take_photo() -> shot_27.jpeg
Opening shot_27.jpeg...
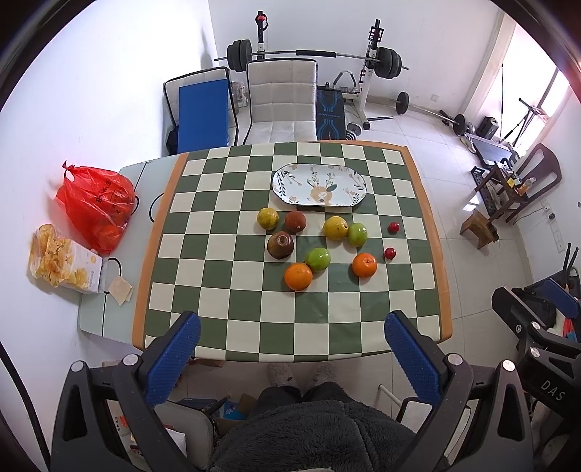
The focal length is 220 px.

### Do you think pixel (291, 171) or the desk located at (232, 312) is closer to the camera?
That would be the desk located at (232, 312).

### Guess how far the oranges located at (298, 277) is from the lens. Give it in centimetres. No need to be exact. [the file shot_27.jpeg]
Somewhere near 50 centimetres.

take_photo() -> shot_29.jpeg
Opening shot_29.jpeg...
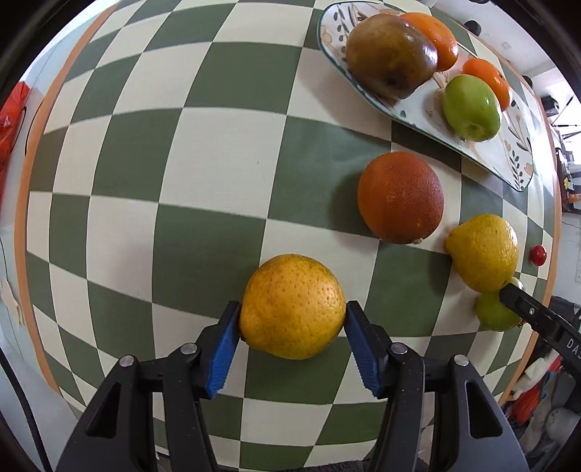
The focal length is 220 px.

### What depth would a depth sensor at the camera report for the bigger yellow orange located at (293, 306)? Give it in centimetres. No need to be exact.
9 centimetres, roughly.

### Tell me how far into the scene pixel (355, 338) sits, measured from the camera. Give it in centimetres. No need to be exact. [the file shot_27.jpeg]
Roughly 48 centimetres from the viewpoint.

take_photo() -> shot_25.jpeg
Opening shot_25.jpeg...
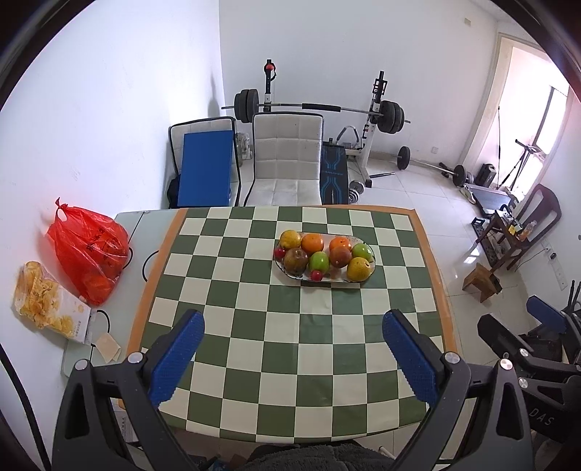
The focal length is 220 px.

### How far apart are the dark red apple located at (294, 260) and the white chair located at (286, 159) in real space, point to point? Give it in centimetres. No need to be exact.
Straight line: 90 centimetres.

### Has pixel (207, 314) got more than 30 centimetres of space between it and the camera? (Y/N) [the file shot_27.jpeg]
Y

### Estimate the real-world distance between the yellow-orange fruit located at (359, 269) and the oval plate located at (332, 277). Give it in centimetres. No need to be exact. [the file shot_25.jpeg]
That's roughly 8 centimetres.

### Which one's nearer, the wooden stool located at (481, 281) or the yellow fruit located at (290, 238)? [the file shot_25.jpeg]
That's the yellow fruit.

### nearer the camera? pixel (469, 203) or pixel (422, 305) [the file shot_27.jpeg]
Pixel (422, 305).

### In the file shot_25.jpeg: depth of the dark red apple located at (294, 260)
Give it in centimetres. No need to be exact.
Looks like 55 centimetres.

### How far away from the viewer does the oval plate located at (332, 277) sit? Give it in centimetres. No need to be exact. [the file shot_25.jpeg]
58 centimetres from the camera.

